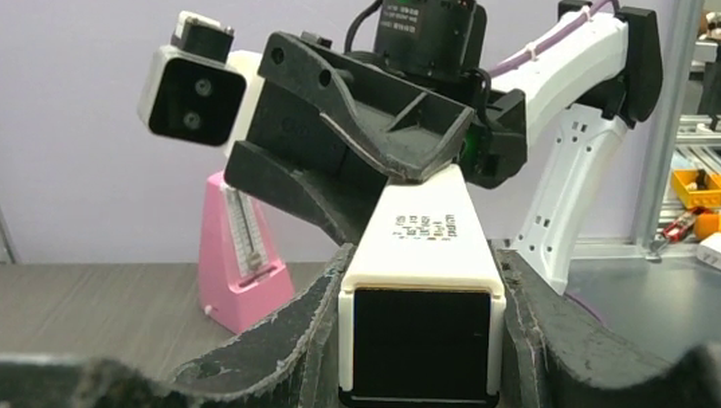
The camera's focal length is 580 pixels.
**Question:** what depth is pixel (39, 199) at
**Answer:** 952 millimeters

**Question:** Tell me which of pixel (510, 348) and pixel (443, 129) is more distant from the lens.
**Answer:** pixel (443, 129)

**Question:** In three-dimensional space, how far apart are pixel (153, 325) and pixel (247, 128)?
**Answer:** 569 millimeters

